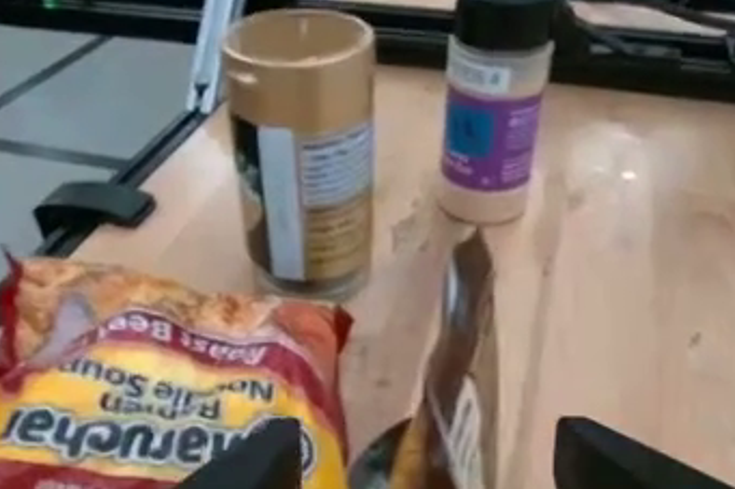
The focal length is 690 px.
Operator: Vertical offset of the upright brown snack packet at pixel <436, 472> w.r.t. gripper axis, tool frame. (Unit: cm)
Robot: 1.0 cm down
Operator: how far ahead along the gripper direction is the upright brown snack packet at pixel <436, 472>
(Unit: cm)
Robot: 0.7 cm
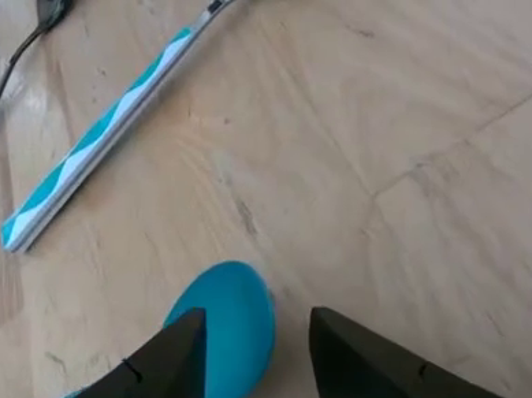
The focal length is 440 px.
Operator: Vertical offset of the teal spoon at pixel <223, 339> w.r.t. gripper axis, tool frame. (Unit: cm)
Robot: 0.6 cm down
